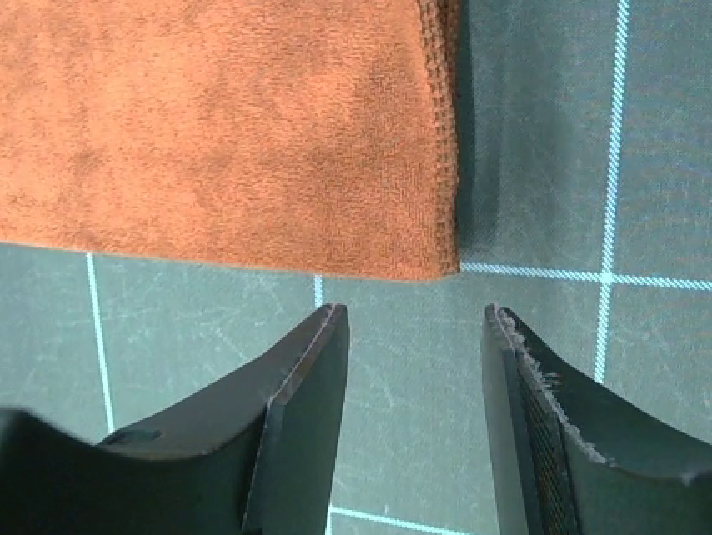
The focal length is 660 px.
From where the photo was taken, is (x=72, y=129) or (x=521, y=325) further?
(x=72, y=129)

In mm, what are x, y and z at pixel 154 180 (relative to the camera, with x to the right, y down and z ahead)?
(-74, -32, 249)

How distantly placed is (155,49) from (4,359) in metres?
0.18

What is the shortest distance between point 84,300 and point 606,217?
22.4 cm

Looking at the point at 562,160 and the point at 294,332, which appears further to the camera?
the point at 562,160

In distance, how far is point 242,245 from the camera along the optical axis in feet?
0.79

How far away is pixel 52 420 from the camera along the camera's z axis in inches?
12.90

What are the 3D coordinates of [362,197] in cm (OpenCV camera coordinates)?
(0.3, -2.3, 21.8)

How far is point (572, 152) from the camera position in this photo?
0.657 feet

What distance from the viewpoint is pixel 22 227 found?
0.925 feet

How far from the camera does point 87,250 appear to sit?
0.884 ft

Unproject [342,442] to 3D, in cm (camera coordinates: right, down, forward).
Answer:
(-0.5, 6.9, 26.4)

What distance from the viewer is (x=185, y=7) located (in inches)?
8.93

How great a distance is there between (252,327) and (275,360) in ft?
0.54

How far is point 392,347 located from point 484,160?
78mm

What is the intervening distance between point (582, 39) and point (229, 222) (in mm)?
135

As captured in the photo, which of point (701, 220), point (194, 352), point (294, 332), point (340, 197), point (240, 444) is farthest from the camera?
point (194, 352)

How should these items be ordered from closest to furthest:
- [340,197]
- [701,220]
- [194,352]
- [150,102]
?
[701,220], [340,197], [150,102], [194,352]

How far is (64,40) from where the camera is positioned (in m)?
0.25

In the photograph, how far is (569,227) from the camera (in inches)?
8.14

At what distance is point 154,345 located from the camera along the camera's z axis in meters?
0.29
